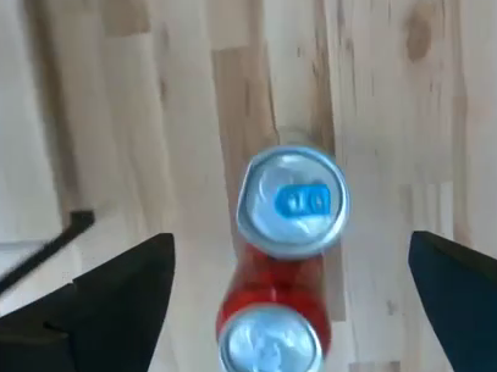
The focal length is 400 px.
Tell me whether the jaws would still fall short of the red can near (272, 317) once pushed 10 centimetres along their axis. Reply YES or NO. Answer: NO.
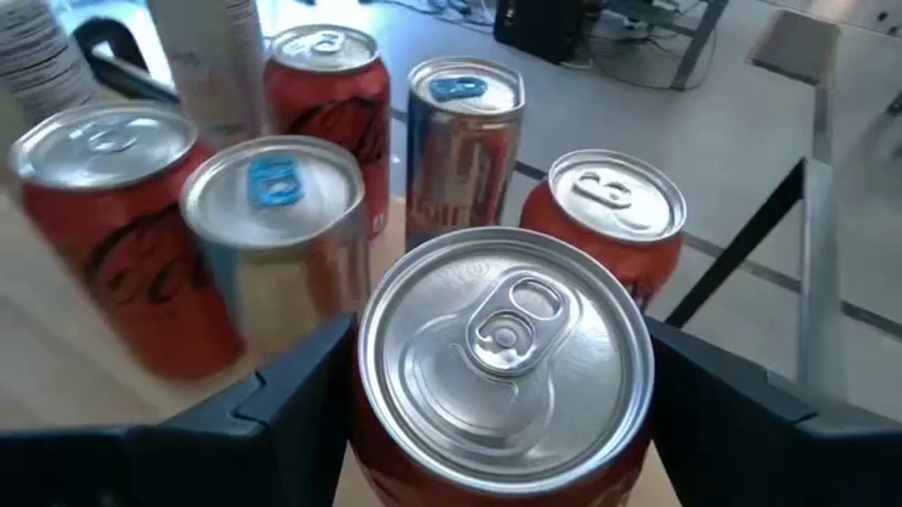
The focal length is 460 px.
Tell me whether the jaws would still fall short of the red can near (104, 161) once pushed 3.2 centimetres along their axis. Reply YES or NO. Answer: YES.
